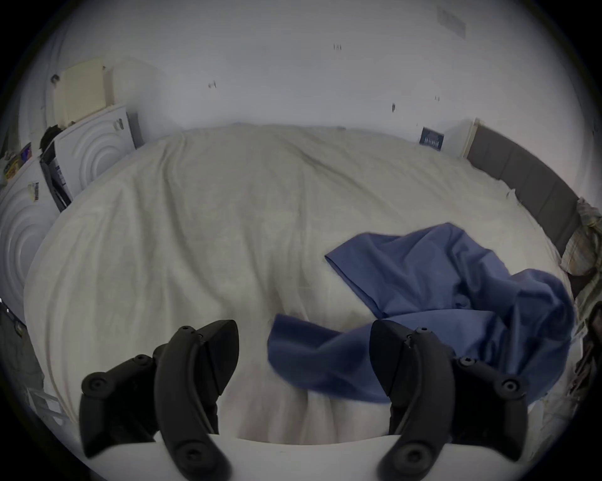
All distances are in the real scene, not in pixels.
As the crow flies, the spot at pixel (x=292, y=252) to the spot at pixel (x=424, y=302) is 0.15 m.
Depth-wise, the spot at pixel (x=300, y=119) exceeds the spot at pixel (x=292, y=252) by 0.60 m.
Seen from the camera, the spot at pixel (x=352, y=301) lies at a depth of 0.16 m.
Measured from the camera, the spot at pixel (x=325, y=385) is 0.10 m away.
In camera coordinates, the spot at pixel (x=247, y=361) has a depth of 0.11 m.
